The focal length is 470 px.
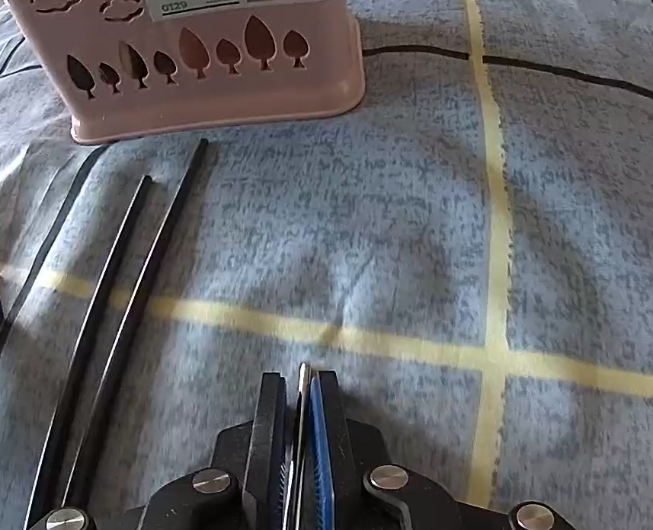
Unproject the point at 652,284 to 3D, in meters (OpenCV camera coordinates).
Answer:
(0.109, 0.006, 0.129)

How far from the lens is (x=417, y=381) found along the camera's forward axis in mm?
124

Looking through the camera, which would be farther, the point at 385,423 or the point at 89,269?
the point at 89,269

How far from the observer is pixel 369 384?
125mm

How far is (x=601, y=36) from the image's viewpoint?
0.709 feet

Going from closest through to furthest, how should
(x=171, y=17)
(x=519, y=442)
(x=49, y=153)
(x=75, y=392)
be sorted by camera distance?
1. (x=519, y=442)
2. (x=75, y=392)
3. (x=171, y=17)
4. (x=49, y=153)

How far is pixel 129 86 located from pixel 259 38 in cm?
6.4

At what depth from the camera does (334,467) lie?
0.08 meters

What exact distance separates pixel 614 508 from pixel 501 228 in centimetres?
9.4

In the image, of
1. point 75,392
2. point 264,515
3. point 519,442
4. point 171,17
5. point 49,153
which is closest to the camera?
point 264,515

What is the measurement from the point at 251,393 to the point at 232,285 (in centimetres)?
3.6

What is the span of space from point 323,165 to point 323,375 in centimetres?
8.5

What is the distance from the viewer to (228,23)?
6.35 inches

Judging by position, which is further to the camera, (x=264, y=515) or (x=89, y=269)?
(x=89, y=269)

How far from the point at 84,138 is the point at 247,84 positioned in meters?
0.09

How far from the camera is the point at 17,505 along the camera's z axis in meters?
0.11

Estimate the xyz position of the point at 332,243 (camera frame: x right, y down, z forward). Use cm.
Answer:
(0.2, -0.7, 15.2)

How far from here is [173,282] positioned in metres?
0.15

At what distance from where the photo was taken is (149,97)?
7.46 inches

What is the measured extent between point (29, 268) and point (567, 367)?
0.639ft

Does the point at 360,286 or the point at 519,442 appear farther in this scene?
the point at 360,286

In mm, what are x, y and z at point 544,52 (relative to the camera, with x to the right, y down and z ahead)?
(114, -109, 206)

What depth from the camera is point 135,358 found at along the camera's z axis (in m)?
0.14
